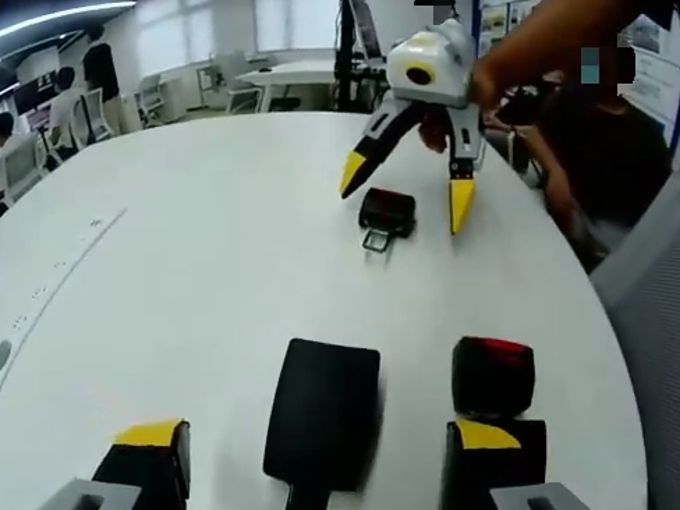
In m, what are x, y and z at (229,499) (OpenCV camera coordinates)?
(-0.053, 0.122, 0.102)

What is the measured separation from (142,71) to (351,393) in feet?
15.142

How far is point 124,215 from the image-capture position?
0.965 ft

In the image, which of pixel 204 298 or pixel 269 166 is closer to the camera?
pixel 204 298

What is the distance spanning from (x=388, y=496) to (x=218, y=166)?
0.421m

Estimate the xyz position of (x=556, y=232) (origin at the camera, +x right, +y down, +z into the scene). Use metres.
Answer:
(0.274, -0.035, 0.298)

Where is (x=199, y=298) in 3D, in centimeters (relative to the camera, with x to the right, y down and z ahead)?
(-10.5, 3.2, 20.2)

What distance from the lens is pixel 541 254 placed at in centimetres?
26.2

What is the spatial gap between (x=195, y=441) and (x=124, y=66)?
4.804 metres

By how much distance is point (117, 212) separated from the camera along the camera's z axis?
301mm

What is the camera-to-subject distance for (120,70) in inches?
106.13

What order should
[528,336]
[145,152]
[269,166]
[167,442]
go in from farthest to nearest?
[145,152], [269,166], [528,336], [167,442]

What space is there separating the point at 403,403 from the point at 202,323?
0.467 ft

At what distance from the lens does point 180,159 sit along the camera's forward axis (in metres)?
0.417

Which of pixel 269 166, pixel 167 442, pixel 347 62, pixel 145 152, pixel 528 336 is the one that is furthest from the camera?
pixel 347 62

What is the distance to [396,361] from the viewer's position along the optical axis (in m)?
0.172

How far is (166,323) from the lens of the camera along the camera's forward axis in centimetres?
18.2

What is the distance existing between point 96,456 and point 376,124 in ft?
1.182

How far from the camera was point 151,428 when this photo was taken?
0.250 feet

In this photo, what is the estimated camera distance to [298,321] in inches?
7.55

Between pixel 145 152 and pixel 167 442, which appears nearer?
pixel 167 442

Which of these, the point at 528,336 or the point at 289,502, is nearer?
the point at 289,502

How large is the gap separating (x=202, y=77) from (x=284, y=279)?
393.7 cm
